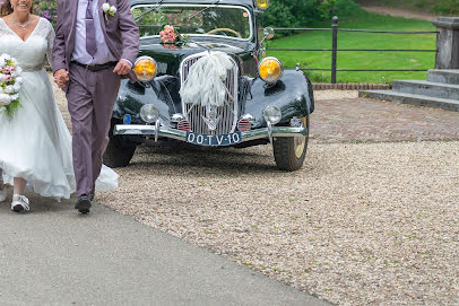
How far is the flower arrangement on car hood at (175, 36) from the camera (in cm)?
1004.7
